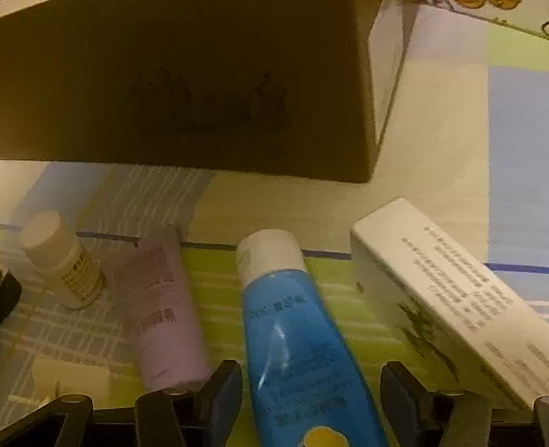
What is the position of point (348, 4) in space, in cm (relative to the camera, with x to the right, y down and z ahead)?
(2.6, -8.3, 15.9)

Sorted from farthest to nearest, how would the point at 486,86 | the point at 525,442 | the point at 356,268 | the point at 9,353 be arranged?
the point at 486,86 → the point at 9,353 → the point at 356,268 → the point at 525,442

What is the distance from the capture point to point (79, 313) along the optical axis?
215mm

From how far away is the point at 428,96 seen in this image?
0.27m

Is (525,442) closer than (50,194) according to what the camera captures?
Yes

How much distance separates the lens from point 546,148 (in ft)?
0.73

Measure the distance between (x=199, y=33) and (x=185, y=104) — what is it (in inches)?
1.78

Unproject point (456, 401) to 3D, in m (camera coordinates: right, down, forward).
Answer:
(0.037, 0.036, 0.085)

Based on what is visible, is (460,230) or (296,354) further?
(460,230)

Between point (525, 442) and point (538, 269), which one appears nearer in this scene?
point (525, 442)

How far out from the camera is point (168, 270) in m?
0.20

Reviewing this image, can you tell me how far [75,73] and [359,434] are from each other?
0.23 metres

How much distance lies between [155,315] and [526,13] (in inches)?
13.39

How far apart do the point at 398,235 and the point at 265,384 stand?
0.07m

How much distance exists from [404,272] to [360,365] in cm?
4.4

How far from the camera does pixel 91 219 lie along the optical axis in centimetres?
26.0

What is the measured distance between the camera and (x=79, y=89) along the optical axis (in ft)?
0.79

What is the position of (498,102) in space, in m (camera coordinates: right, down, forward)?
(0.137, -0.078, 0.257)

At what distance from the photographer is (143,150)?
26.9 centimetres

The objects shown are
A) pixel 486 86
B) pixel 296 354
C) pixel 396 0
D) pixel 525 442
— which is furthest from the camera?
pixel 486 86

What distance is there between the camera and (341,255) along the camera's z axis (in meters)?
0.21

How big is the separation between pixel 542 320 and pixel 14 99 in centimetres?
31.7

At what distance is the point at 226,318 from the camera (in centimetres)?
19.6
